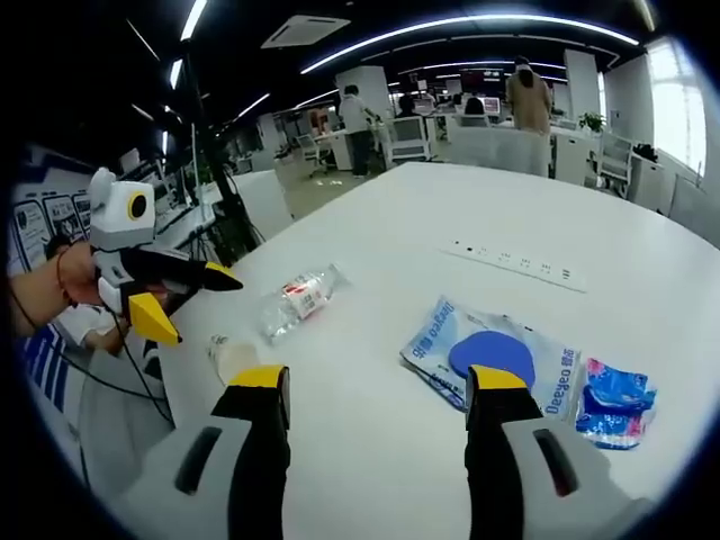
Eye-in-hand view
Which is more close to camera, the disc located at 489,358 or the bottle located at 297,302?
The disc.
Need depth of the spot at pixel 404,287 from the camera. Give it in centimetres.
38.8 centimetres.
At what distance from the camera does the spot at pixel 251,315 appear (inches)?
15.6 inches.
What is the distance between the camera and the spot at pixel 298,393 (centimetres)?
26.1 centimetres.
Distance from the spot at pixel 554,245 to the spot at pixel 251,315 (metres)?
0.618 metres.
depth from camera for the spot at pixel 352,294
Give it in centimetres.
39.9 centimetres.
